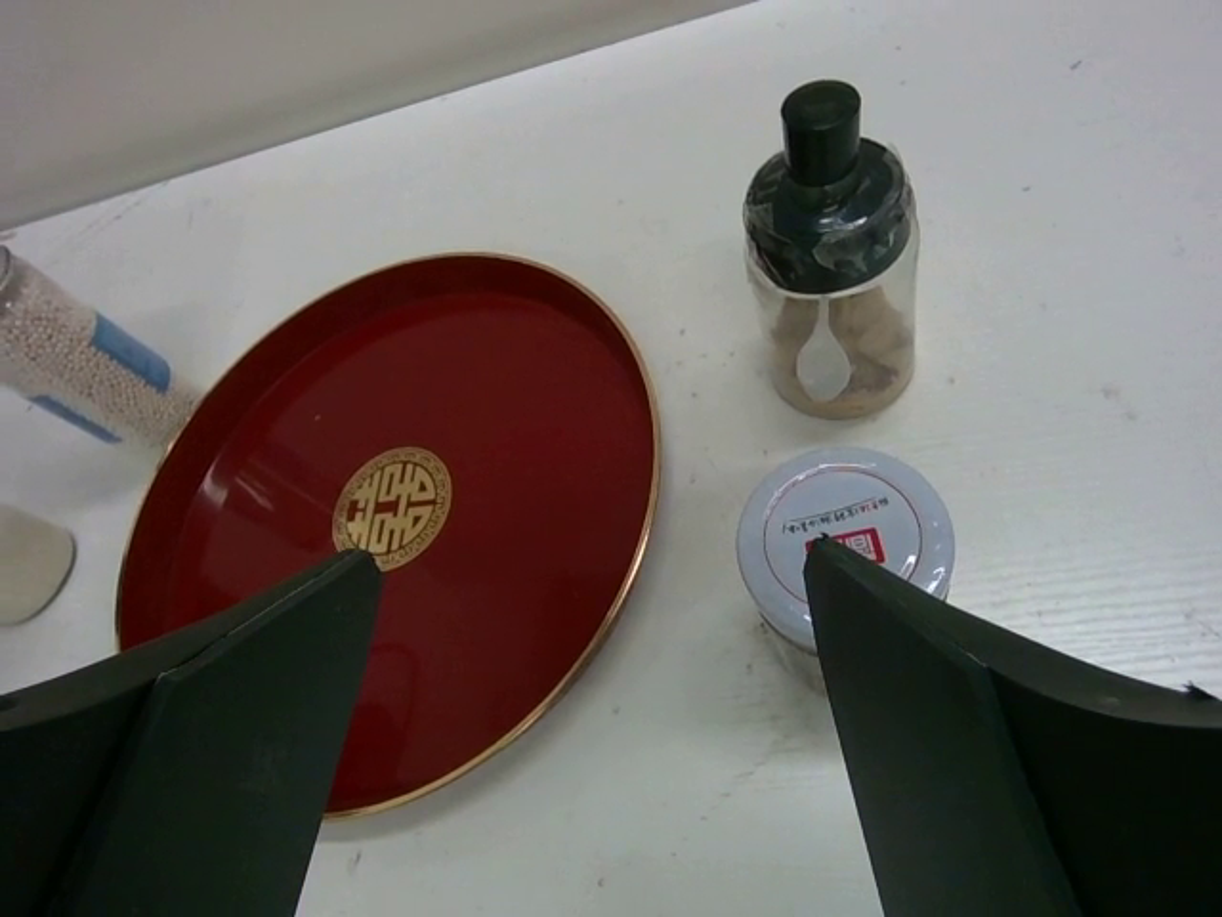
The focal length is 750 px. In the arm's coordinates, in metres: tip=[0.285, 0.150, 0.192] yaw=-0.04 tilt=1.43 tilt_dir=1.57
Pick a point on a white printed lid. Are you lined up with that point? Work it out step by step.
White printed lid: at (863, 497)
Spot straight below the gripper: (748, 735)
Offset right in the image ≈ 0.056 m
Offset up in the image ≈ 0.044 m
Image right, in the arm's axes = (cos(yaw), sin(yaw)) = (cos(-0.04), sin(-0.04)) = (0.999, -0.040)
Image up, in the arm's axes = (-sin(yaw), cos(yaw)) = (0.040, 0.999)
Move = offset right · image right + offset up · image up = 0.056 · (0.999, -0.040) + 0.044 · (0.040, 0.999) = (0.058, 0.042) m
Target = tip + move = (0.285, 0.150) + (0.058, 0.042) = (0.343, 0.192) m
Length of the move = √(0.058² + 0.042²) = 0.072 m
Lined up (within 0.02 m)? 0.072 ≥ 0.02, so no
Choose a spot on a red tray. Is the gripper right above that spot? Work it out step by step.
Red tray: at (447, 419)
Spot straight below the gripper: (748, 735)
Offset right in the image ≈ -0.142 m
Offset up in the image ≈ 0.173 m
Image right, in the arm's axes = (cos(yaw), sin(yaw)) = (cos(-0.04), sin(-0.04)) = (0.999, -0.040)
Image up, in the arm's axes = (-sin(yaw), cos(yaw)) = (0.040, 0.999)
Move = offset right · image right + offset up · image up = -0.142 · (0.999, -0.040) + 0.173 · (0.040, 0.999) = (-0.135, 0.179) m
Target = tip + move = (0.285, 0.150) + (-0.135, 0.179) = (0.150, 0.329) m
Length of the move = √((-0.135)² + 0.179²) = 0.224 m
Lined up (within 0.02 m)? 0.224 ≥ 0.02, so no
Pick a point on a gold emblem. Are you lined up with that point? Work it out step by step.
Gold emblem: at (392, 507)
Spot straight below the gripper: (748, 735)
Offset right in the image ≈ -0.170 m
Offset up in the image ≈ 0.125 m
Image right, in the arm's axes = (cos(yaw), sin(yaw)) = (cos(-0.04), sin(-0.04)) = (0.999, -0.040)
Image up, in the arm's axes = (-sin(yaw), cos(yaw)) = (0.040, 0.999)
Move = offset right · image right + offset up · image up = -0.170 · (0.999, -0.040) + 0.125 · (0.040, 0.999) = (-0.165, 0.132) m
Target = tip + move = (0.285, 0.150) + (-0.165, 0.132) = (0.120, 0.282) m
Length of the move = √((-0.165)² + 0.132²) = 0.211 m
Lined up (within 0.02 m)? 0.211 ≥ 0.02, so no
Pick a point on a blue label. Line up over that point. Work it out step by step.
Blue label: at (111, 339)
Spot straight below the gripper: (748, 735)
Offset right in the image ≈ -0.309 m
Offset up in the image ≈ 0.213 m
Image right, in the arm's axes = (cos(yaw), sin(yaw)) = (cos(-0.04), sin(-0.04)) = (0.999, -0.040)
Image up, in the arm's axes = (-sin(yaw), cos(yaw)) = (0.040, 0.999)
Move = offset right · image right + offset up · image up = -0.309 · (0.999, -0.040) + 0.213 · (0.040, 0.999) = (-0.300, 0.225) m
Target = tip + move = (0.285, 0.150) + (-0.300, 0.225) = (-0.015, 0.375) m
Length of the move = √((-0.300)² + 0.225²) = 0.375 m
Lined up before moving (within 0.02 m)? 0.375 ≥ 0.02, so no
